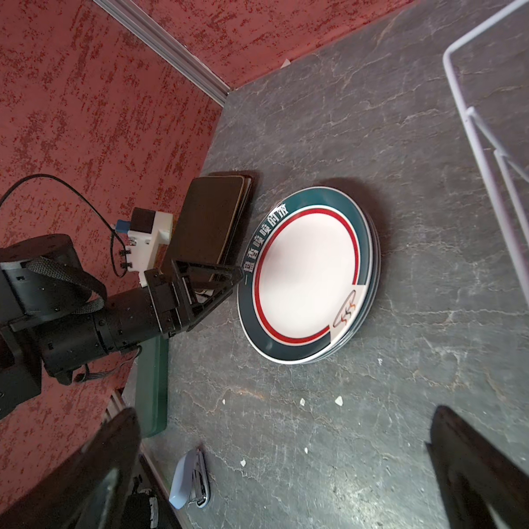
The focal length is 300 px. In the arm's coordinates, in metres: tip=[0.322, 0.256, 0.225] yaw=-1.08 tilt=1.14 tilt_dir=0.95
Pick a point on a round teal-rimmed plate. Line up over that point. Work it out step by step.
Round teal-rimmed plate: at (307, 287)
Where the gripper would land: (467, 425)
Error right in the image ≈ -0.139 m
Error up in the image ≈ 0.143 m
Image right, in the arm's axes = (cos(yaw), sin(yaw)) = (cos(-1.08), sin(-1.08)) = (0.471, -0.882)
Image up, in the arm's axes = (-sin(yaw), cos(yaw)) = (0.882, 0.471)
Move = error right * image right + error up * image up = -0.139 * (0.471, -0.882) + 0.143 * (0.882, 0.471) = (0.061, 0.190) m
Target = tip + move = (0.322, 0.256) + (0.061, 0.190) = (0.383, 0.446) m
Distance to move = sqrt(0.061^2 + 0.190^2) = 0.200 m
Lined up already (within 0.02 m)? 0.200 >= 0.02, so no
